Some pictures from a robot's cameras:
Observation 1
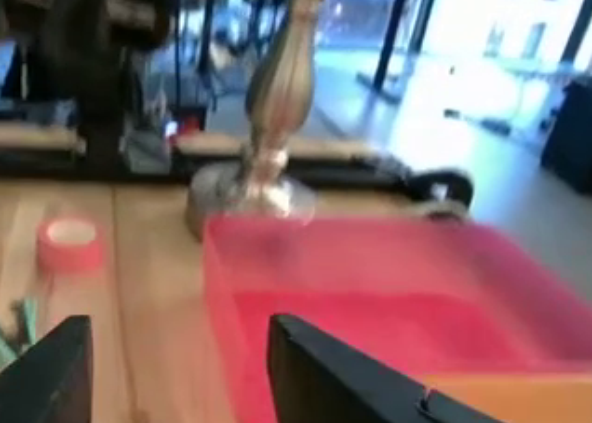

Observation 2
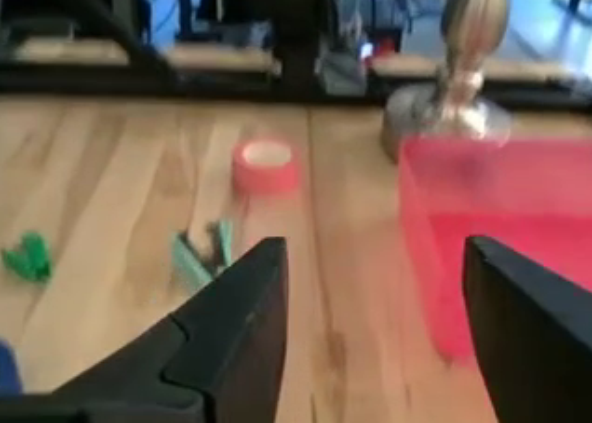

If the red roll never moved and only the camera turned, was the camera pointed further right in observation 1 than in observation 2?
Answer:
Yes.
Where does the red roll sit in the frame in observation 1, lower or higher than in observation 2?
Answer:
Lower.
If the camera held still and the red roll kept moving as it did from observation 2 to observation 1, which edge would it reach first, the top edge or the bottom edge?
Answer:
The bottom edge.
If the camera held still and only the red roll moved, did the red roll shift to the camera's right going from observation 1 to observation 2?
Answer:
Yes.
